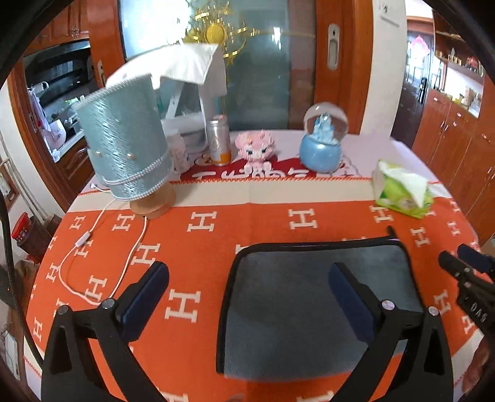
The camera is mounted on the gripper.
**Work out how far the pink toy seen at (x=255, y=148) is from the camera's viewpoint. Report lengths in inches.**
~15.0 inches

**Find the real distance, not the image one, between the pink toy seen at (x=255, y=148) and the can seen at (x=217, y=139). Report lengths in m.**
~0.088 meters

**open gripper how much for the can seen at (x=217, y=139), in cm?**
~5.0 centimeters

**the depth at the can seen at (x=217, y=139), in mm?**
~398 millimeters

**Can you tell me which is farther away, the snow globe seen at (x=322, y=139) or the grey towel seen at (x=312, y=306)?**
The snow globe

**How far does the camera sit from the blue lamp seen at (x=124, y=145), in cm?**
~21.7 centimeters

